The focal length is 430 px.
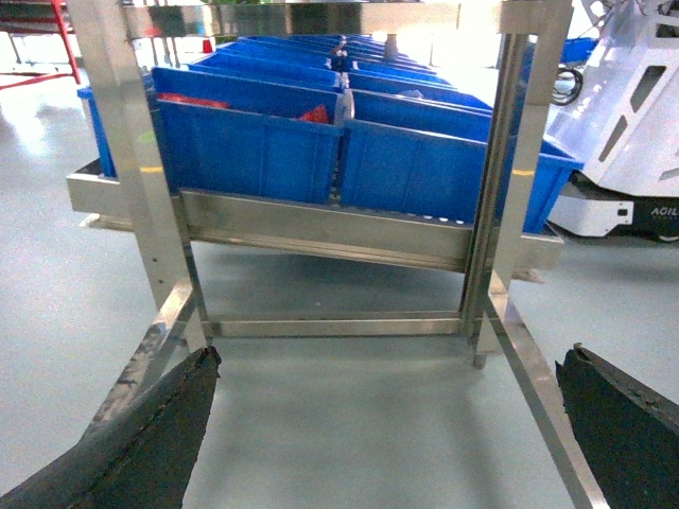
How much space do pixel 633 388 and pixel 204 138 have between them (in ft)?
2.697

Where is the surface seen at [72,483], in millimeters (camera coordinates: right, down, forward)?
(-41, 33, 64)

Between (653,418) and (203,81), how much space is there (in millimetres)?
1144

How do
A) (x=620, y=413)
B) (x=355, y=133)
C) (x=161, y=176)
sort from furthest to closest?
(x=355, y=133) > (x=161, y=176) > (x=620, y=413)

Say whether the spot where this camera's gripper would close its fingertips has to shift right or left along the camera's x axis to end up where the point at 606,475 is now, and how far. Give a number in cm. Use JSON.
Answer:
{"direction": "right", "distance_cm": 4.5}

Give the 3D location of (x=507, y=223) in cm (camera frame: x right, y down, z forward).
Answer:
(27.1, -6.9, 71.3)

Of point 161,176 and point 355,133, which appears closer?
point 161,176

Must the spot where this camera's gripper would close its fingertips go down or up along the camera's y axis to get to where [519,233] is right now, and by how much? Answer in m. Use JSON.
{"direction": "up", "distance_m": 0.074}

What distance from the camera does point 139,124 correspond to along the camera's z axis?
24.19 inches

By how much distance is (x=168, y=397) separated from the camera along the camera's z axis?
3.24 inches

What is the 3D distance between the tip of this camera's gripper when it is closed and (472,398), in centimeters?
79.6

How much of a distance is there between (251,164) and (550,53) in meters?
0.531

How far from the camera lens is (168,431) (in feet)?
0.268

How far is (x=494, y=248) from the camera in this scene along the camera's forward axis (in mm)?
738

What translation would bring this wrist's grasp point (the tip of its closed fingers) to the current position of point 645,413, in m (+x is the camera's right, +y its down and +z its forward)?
(0.043, 0.003, -0.028)

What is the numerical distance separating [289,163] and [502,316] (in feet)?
1.582

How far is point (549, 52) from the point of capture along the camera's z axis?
22.76 inches

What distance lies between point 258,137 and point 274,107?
1.040ft

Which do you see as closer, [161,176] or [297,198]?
[161,176]

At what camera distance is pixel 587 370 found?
87 mm

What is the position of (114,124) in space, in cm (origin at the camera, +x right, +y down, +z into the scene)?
(-36.7, -22.1, 66.8)

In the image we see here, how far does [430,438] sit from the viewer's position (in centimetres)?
74.5

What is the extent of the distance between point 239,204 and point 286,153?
0.133 metres

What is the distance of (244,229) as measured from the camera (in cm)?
84.3

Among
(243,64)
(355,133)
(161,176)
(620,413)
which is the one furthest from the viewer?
(243,64)

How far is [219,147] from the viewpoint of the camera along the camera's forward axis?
802 mm

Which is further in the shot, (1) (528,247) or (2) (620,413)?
(1) (528,247)
